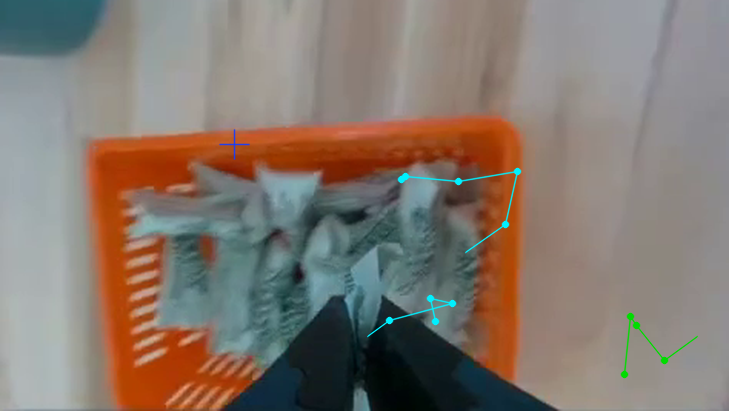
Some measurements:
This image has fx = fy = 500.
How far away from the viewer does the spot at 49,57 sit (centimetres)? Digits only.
24.7
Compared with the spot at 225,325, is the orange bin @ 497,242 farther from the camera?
nope
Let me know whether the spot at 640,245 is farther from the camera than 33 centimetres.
nope
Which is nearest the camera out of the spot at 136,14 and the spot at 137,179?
spot at 137,179
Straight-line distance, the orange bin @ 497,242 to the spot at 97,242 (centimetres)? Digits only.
14.5
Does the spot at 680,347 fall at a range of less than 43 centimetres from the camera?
yep
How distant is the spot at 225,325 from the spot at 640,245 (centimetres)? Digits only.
16.0
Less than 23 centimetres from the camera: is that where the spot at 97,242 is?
yep
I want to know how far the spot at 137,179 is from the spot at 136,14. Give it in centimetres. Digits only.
8.9
